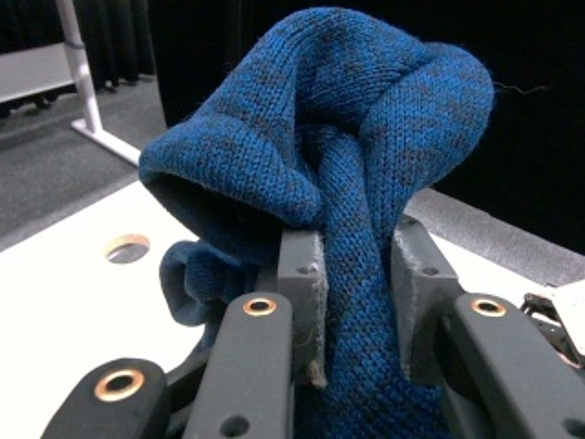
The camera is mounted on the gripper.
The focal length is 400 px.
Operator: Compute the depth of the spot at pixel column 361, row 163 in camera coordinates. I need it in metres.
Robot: 0.109
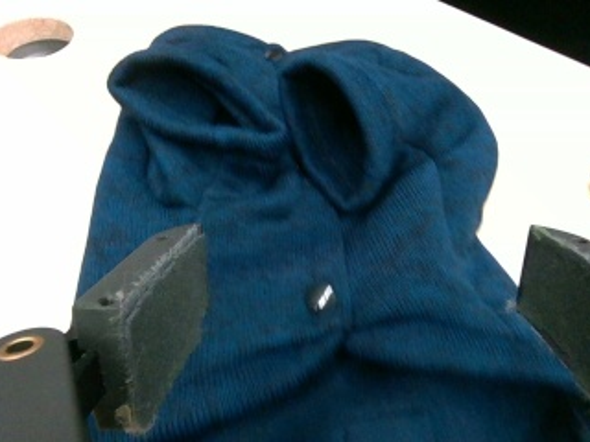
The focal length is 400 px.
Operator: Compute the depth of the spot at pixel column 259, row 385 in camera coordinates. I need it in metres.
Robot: 0.144
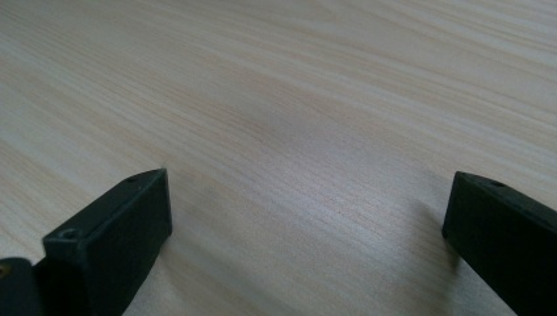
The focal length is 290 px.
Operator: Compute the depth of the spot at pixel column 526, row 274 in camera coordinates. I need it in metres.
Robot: 0.060
